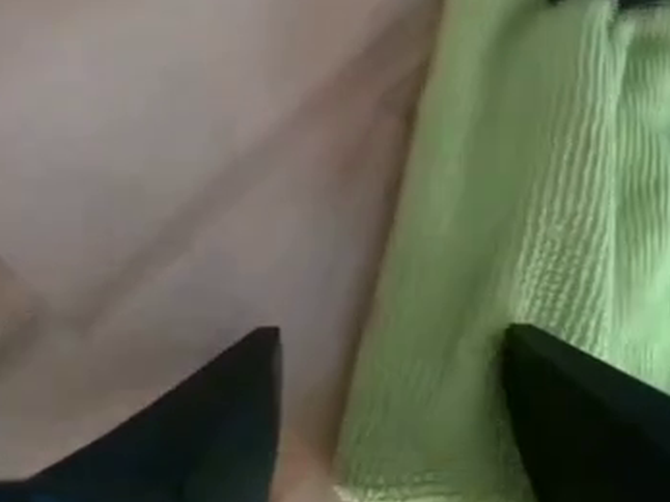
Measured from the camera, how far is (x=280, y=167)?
12.3 cm

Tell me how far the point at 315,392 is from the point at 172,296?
3.1 centimetres

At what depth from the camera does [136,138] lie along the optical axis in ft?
0.373

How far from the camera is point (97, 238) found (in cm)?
10.7

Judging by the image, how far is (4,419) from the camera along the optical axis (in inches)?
3.80

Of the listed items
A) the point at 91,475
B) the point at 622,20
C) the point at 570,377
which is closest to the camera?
the point at 91,475

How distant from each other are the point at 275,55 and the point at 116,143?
38 millimetres

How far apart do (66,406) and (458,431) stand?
64 mm

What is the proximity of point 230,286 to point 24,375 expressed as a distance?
36 millimetres

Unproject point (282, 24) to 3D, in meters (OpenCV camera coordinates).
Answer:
(-0.011, -0.047, 0.130)

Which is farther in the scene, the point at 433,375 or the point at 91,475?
the point at 433,375

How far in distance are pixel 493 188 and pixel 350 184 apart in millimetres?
28

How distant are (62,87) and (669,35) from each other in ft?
0.446

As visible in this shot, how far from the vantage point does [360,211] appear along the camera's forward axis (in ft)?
0.418

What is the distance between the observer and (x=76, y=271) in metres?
0.105

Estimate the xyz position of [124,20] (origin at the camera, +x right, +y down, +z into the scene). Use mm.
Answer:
(-40, -44, 118)

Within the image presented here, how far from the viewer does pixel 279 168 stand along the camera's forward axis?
0.123m

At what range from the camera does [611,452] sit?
0.073 m

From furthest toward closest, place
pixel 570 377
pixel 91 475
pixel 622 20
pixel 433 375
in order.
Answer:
pixel 622 20 > pixel 433 375 > pixel 570 377 > pixel 91 475

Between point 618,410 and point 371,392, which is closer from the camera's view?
point 618,410

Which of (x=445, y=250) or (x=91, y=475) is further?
(x=445, y=250)

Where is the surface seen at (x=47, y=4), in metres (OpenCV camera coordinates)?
(-0.052, -0.045, 0.113)

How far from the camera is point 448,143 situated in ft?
0.416
